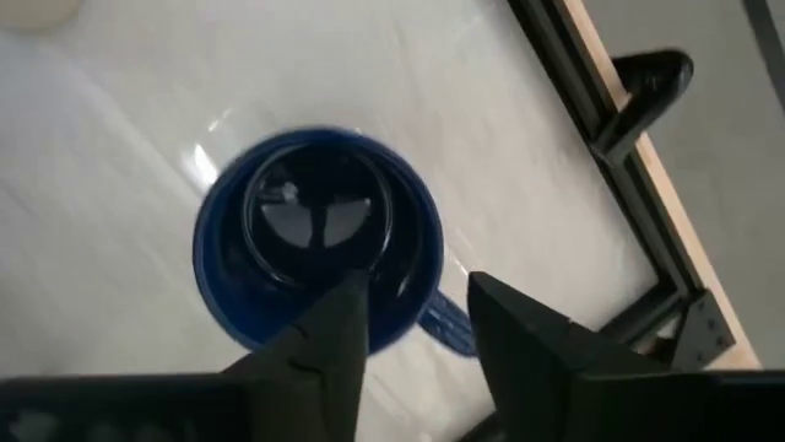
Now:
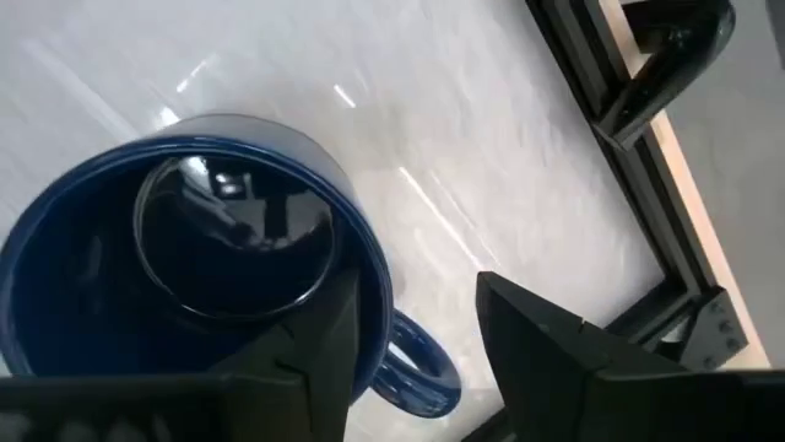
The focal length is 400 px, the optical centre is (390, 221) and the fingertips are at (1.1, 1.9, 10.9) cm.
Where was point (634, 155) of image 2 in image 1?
[624, 171]
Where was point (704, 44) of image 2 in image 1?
[671, 88]
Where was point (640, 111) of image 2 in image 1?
[625, 135]
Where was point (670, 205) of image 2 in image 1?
[658, 217]
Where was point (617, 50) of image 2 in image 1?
[606, 90]
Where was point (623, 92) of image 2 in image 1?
[612, 122]
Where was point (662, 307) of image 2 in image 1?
[653, 306]
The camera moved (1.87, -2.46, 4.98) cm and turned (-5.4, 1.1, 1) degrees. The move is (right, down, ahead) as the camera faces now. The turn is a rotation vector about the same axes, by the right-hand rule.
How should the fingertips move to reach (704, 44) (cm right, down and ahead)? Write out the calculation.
Same point in image 1: (671, 88)
Lens distortion: small
Corrected for the turn = (671, 88) rotated by (5.4, -1.1, -1) degrees = (667, 42)
Disparity in x = 667 - 704 = -37 px
Pixels from centre = 667 - 390 = 277 px
Depth = (focal length × move right - pixels from centre × move ahead) / disparity = (400 × 1.87 - 277 × 4.98) / (-37) = (748 - 1379.46) / (-37) = -631.46 / (-37) = 17.1 cm
Right of the camera ≈ 13.6 cm
Down from the camera ≈ -7.7 cm
Offset = (right, down, depth) - fingertips = (13.6, -7.7, 17.1) - (1.1, 1.9, 10.9) = (12.5, -9.6, 6.2) cm
Between the fingers? no
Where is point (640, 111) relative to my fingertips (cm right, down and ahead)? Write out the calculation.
Same point in image 1: (625, 135)
Lens distortion: small
Corrected for the turn = (625, 135) rotated by (5.4, -1.1, -1) degrees = (619, 92)
Disparity in x = 619 - 640 = -21 px
Pixels from centre = 619 - 390 = 229 px
Depth = (focal length × move right - pixels from centre × move ahead) / disparity = (400 × 1.87 - 229 × 4.98) / (-21) = (748 - 1140.42) / (-21) = -392.42 / (-21) = 18.7 cm
Right of the camera ≈ 11.9 cm
Down from the camera ≈ -5.2 cm
Offset = (right, down, depth) - fingertips = (11.9, -5.2, 18.7) - (1.1, 1.9, 10.9) = (10.8, -7.1, 7.8) cm
Between the fingers? no
